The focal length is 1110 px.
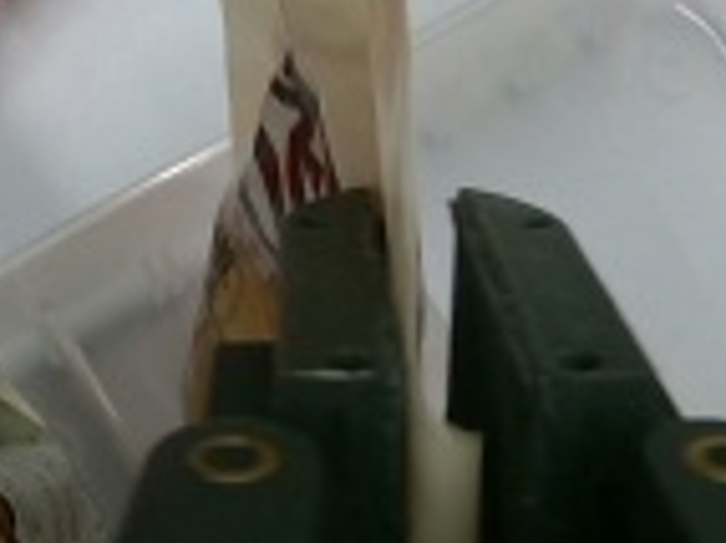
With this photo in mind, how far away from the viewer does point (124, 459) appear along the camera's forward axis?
0.748ft

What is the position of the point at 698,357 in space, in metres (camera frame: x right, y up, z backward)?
(0.078, -0.020, -0.264)

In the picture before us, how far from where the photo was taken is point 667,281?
265mm

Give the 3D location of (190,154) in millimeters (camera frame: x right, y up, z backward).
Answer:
(-38, 26, -242)

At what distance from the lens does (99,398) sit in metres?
0.23

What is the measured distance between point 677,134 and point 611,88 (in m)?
0.02

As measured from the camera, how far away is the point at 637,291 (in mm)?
263

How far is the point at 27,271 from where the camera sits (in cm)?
22.7

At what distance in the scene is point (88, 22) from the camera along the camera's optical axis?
24.3 centimetres

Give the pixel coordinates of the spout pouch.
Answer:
(312, 38)

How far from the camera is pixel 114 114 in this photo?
241 millimetres

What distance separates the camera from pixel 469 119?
0.856 feet

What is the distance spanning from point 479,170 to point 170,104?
73 millimetres
